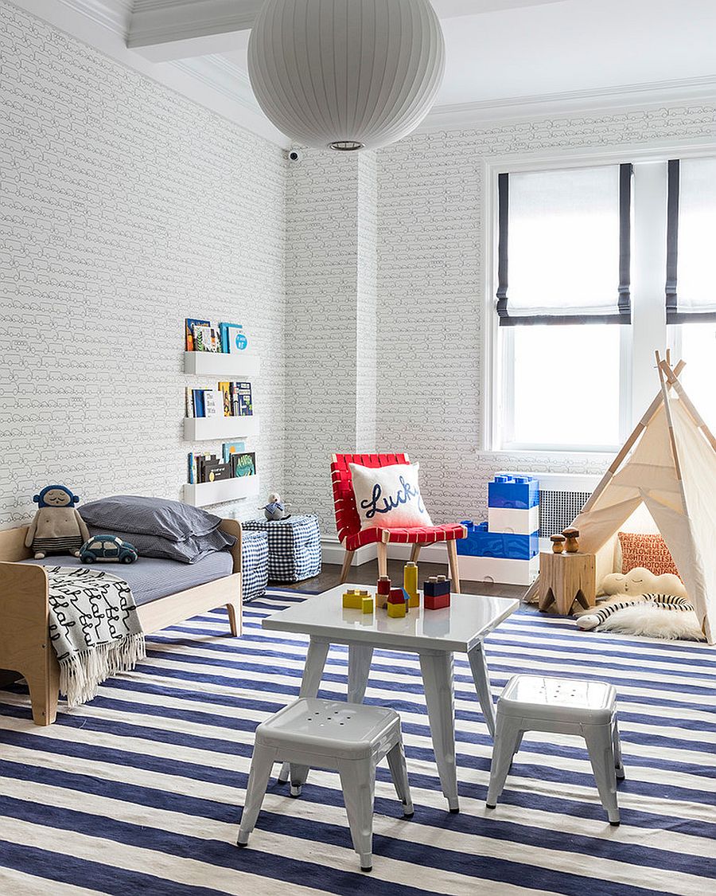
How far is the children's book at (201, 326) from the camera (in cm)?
527.7
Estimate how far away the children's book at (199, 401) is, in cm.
535.5
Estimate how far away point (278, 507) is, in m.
5.738
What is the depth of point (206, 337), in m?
5.418
